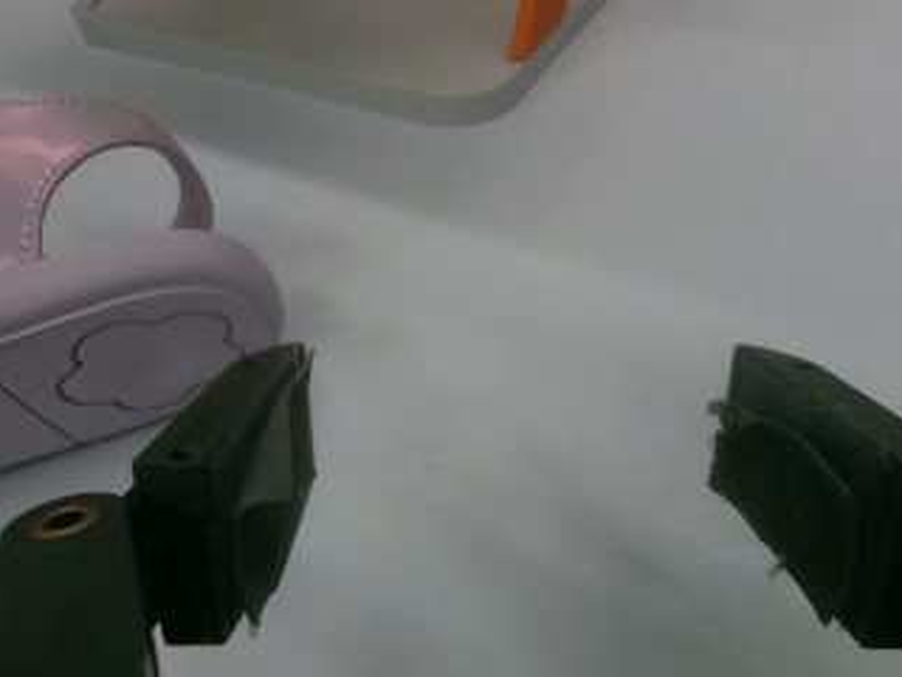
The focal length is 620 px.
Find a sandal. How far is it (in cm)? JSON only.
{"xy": [43, 351], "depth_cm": 11.5}
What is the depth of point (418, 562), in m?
0.128
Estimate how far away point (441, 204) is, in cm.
20.1
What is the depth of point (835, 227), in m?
0.179
